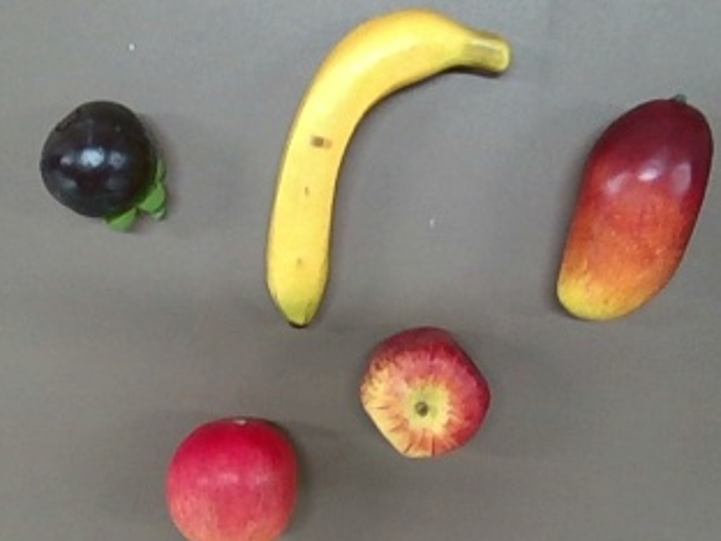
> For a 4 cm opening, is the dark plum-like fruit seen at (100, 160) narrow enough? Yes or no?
no
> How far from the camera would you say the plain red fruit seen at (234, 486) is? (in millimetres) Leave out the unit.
497
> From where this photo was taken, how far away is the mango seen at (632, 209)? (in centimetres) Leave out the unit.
44.9
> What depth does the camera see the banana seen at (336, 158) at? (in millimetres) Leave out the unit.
474
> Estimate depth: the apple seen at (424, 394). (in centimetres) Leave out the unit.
48.0
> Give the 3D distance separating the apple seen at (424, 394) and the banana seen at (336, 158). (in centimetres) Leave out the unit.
13.3
